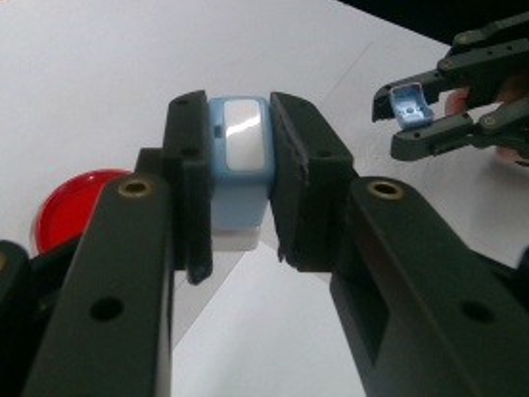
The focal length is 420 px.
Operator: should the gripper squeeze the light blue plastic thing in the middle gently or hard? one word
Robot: gently
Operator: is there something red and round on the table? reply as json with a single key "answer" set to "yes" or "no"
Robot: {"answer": "yes"}
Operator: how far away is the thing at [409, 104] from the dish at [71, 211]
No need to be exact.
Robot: Around 20 cm, point to point.
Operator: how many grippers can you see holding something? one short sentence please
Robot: two grippers are each holding something.
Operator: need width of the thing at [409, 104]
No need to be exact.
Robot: Approximately 2 cm.
